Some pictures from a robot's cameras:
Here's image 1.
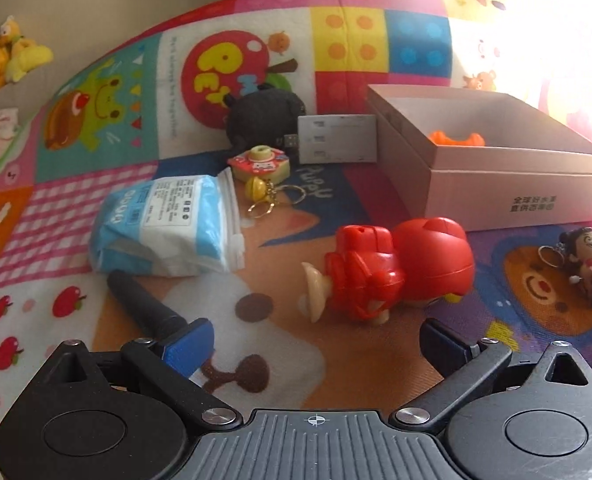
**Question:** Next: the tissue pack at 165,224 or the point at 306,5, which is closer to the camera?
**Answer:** The tissue pack at 165,224.

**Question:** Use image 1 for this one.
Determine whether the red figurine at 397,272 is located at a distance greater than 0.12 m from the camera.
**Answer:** Yes.

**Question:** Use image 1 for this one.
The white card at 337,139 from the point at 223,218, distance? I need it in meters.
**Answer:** 0.156 m.

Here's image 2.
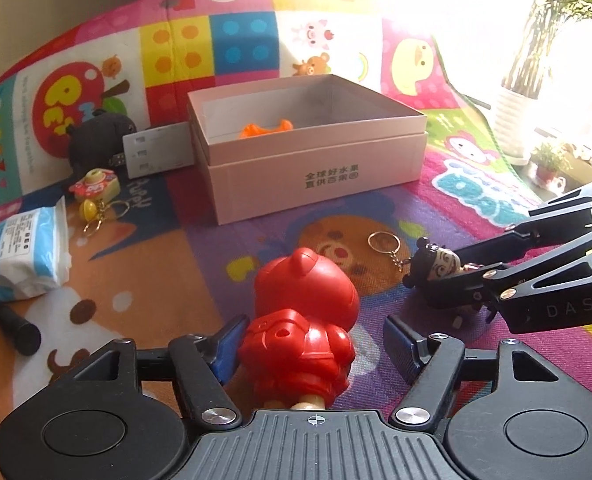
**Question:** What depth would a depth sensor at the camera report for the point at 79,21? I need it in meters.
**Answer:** 0.785 m.

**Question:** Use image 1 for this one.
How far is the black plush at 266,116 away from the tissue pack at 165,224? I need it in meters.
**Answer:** 0.176 m.

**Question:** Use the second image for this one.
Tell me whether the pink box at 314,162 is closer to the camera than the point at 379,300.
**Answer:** No.

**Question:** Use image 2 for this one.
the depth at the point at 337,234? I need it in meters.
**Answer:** 0.249 m.

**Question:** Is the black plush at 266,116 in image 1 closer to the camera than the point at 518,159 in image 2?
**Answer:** Yes.

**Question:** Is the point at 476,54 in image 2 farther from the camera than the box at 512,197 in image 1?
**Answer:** Yes.

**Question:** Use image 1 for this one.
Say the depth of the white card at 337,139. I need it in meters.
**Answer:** 0.312 m.

